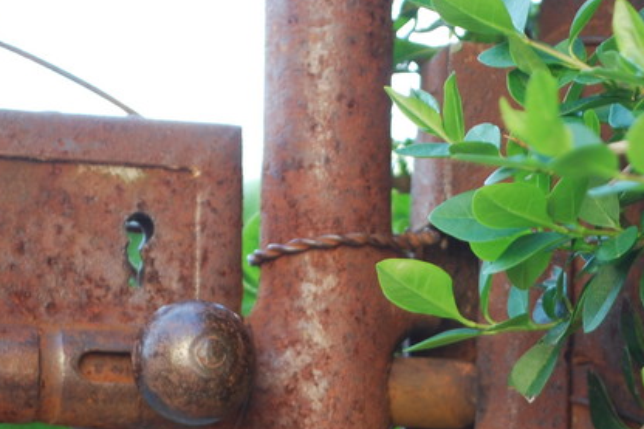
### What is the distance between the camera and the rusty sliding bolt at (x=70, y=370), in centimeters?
87.6 cm

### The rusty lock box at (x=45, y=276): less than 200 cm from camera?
yes

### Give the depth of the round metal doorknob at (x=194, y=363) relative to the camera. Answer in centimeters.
85.8 cm

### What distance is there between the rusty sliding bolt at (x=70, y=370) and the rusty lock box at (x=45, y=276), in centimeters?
4.2 cm

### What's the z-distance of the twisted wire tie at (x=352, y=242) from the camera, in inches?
35.6 in

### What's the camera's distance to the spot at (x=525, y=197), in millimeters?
797 mm

